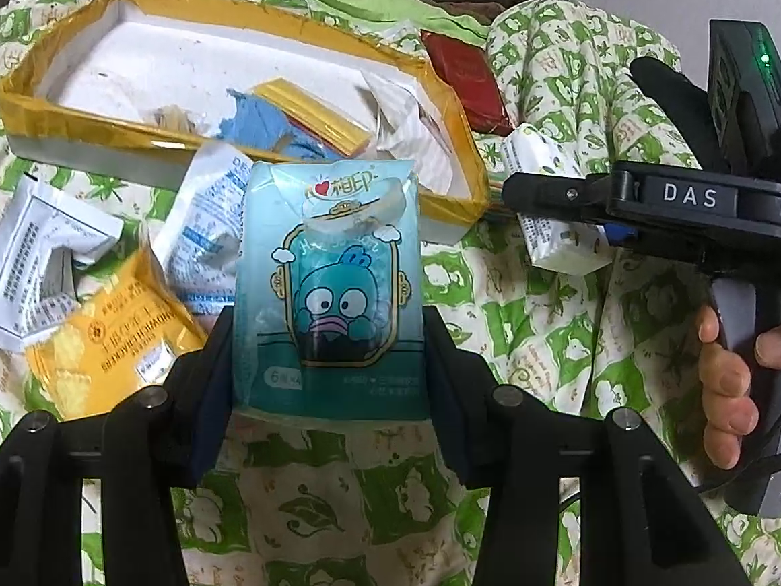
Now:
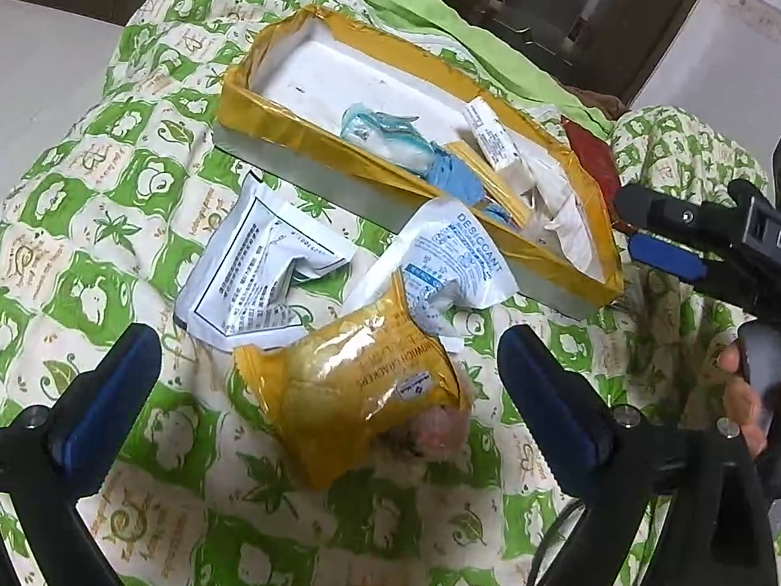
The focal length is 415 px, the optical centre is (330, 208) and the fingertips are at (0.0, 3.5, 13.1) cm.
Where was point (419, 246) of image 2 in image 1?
[194, 204]
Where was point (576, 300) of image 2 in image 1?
[436, 224]
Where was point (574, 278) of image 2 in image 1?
[425, 200]
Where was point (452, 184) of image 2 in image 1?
[250, 126]
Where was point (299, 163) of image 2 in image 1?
[82, 149]
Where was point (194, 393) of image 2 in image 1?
out of view
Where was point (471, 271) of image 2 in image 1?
[246, 220]
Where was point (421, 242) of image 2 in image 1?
[196, 199]
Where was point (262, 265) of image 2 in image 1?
[40, 261]
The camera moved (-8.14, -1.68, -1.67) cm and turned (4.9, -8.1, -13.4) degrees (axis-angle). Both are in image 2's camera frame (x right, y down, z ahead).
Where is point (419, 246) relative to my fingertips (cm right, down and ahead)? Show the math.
Match in image 1: (194, 204)
Lens distortion: small
Without the rotation = (194, 204) rotated by (-4.9, 8.1, 13.4) degrees = (256, 215)
Shift in x = 256 - 419 = -163 px
Pixels from centre = 256 - 330 = -74 px
Depth = (focal length · move right - pixels from centre · move ahead) / shift = (415 · (-8.14) - (-74) · (-1.67)) / (-163) = (-3378.1 - 123.58) / (-163) = -3501.68 / (-163) = 21.5 cm
Right of the camera = (x - centre x) · depth / focal length = (419 - 330) · 21.5 / 415 = 4.6 cm
Down from the camera = (y - centre y) · depth / focal length = (246 - 208) · 21.5 / 415 = 2.0 cm
Offset = (right, down, depth) - fingertips = (4.6, 2.0, 21.5) - (0.0, 3.5, 13.1) = (4.6, -1.5, 8.4) cm
Between the fingers? no
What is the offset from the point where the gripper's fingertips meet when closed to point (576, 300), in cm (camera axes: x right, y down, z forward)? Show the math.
Match in image 1: (436, 224)
Lens distortion: too large to triangulate
Depth by eye ≈ 24.4 cm
Right of the camera ≈ 16.9 cm
Down from the camera ≈ 6.4 cm
Offset = (right, down, depth) - fingertips = (16.9, 6.4, 24.4) - (0.0, 3.5, 13.1) = (16.9, 2.9, 11.3) cm
Between the fingers? no
